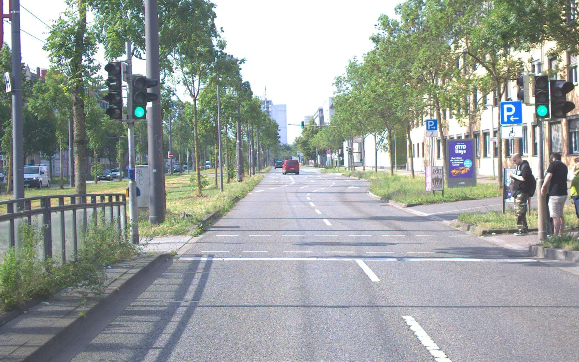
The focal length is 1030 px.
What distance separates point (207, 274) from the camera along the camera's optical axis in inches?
574

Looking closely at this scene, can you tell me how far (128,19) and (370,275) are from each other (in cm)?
1528

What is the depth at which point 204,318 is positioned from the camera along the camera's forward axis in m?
10.4

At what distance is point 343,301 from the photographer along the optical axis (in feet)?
38.2

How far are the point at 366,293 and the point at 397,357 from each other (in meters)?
4.08

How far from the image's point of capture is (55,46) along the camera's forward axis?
1672cm

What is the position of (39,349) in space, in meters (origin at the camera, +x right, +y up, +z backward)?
(-1.90, -1.31, -7.91)

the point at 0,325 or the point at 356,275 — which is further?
the point at 356,275

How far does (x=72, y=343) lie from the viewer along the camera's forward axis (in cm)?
854

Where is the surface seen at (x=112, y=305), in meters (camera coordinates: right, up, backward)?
(-1.78, -1.29, -10.51)

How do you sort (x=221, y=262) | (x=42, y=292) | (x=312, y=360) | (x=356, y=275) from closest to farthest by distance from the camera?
1. (x=312, y=360)
2. (x=42, y=292)
3. (x=356, y=275)
4. (x=221, y=262)

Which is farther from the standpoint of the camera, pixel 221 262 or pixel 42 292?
pixel 221 262

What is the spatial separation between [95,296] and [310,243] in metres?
9.74

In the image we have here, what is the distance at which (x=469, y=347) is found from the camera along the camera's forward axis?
8617mm

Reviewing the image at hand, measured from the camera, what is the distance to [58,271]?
10.6m

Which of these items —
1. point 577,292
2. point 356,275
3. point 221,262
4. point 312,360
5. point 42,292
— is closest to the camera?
point 312,360

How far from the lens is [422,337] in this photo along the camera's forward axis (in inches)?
363

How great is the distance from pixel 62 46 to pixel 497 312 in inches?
343

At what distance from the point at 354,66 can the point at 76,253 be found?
2669 inches

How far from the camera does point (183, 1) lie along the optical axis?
28.2 m

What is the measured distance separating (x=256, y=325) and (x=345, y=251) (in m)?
8.43

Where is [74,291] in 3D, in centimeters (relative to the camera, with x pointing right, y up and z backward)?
(-214, -114, -1039)
